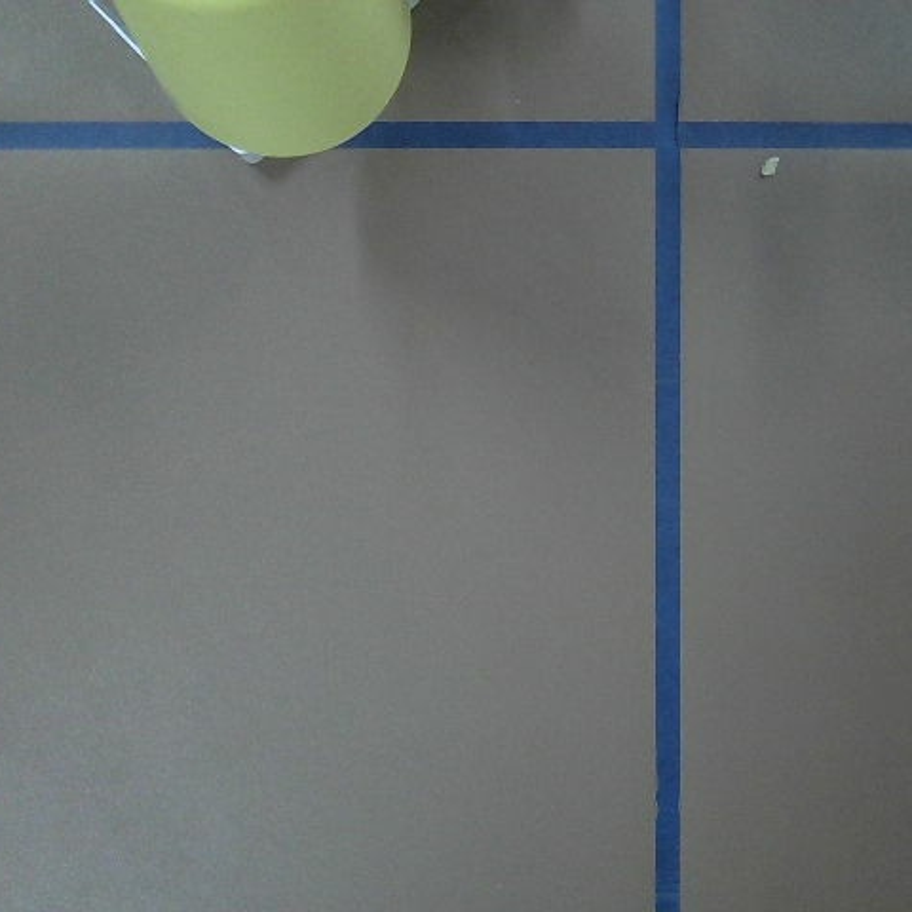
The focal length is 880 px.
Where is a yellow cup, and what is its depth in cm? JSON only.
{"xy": [278, 76], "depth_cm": 21.8}
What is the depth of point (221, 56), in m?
0.204
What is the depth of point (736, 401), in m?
0.343
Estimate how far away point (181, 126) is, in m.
0.326
